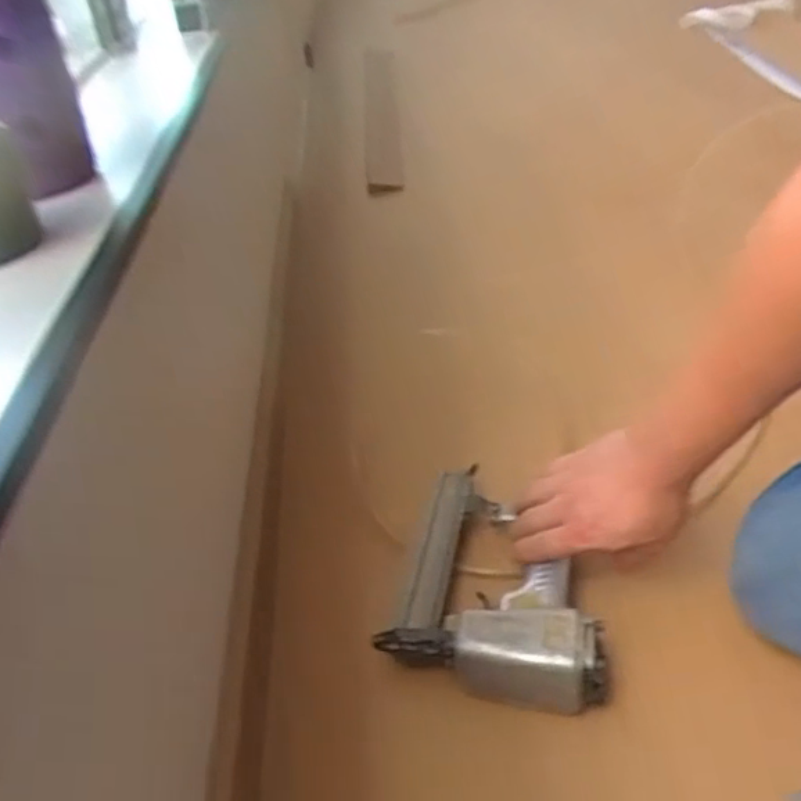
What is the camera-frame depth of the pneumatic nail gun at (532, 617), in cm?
66.5
